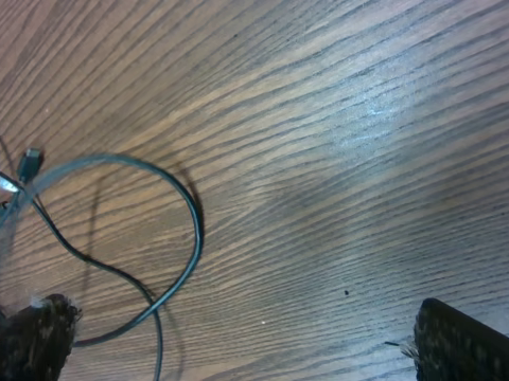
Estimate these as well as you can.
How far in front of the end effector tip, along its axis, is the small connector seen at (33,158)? 7.1 in
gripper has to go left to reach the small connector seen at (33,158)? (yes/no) yes
